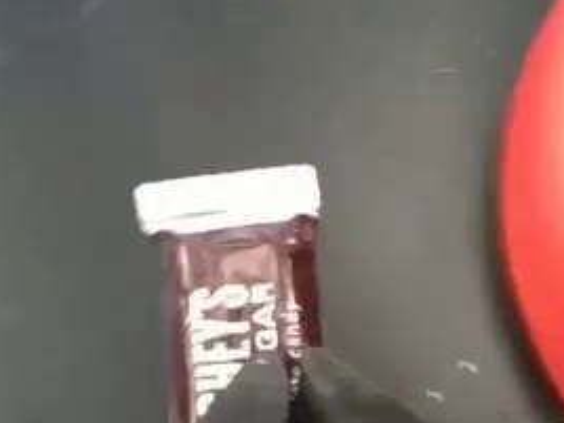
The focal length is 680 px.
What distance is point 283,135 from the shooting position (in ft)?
0.451

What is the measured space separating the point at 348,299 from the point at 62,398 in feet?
0.183

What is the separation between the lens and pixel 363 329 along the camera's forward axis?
0.404 ft

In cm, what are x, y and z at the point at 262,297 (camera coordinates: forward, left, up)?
(10.9, 0.3, -1.4)

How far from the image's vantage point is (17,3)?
0.153 m

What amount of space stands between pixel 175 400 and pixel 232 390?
3.5 centimetres

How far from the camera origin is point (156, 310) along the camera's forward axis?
0.126m

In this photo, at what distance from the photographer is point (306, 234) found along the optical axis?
11.3 centimetres

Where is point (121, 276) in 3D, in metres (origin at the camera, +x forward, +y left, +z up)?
(0.129, 0.031, -0.013)

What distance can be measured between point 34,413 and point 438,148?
9.1 centimetres

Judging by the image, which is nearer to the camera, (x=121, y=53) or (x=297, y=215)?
(x=297, y=215)

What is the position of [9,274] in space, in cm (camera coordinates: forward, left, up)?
(13.0, 5.4, -1.2)

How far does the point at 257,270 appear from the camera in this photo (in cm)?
11.0

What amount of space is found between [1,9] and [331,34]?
7.4 cm

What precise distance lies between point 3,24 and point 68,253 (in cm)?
5.8

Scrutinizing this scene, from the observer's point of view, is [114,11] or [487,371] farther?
[114,11]

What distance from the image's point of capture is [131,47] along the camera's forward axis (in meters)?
0.147

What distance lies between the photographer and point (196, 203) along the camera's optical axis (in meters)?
0.110

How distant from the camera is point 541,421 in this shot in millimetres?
116

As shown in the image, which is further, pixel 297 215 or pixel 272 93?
pixel 272 93
